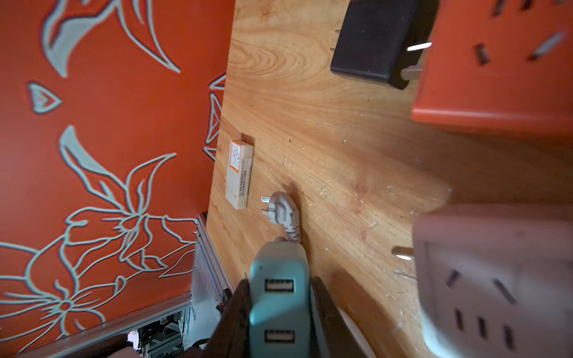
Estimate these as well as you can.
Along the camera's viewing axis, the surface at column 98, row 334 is 50.7 centimetres out.
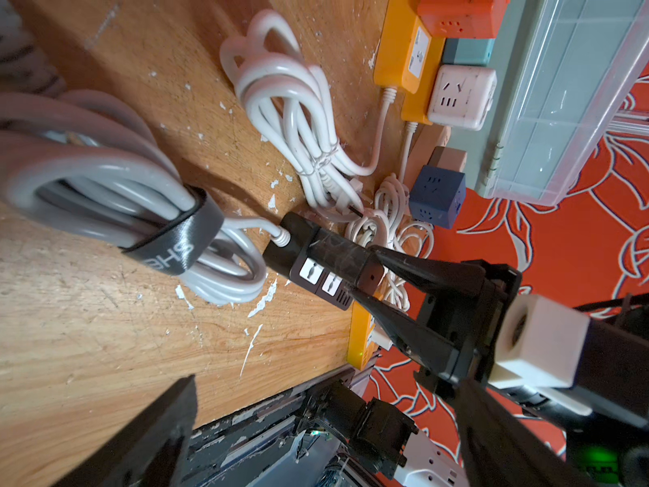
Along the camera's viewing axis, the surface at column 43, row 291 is 11.5 centimetres out.
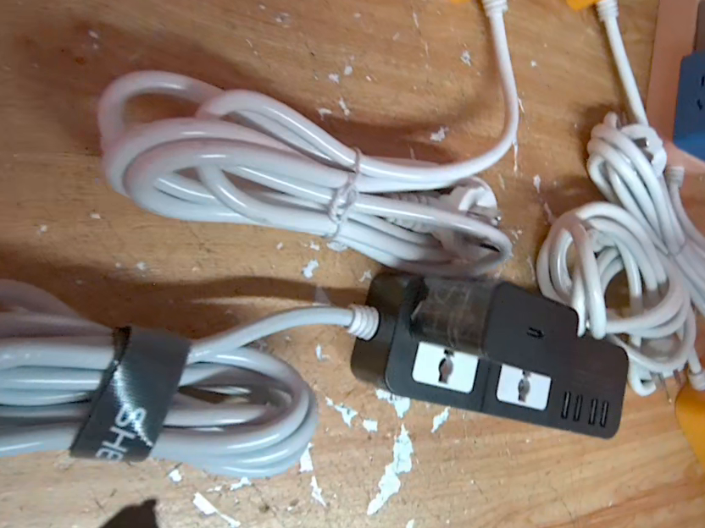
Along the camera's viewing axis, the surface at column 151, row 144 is 18.1 centimetres out.
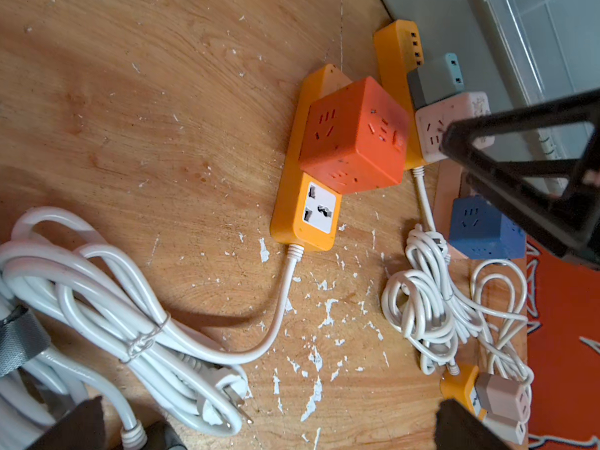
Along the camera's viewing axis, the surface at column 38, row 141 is 17.7 centimetres out.
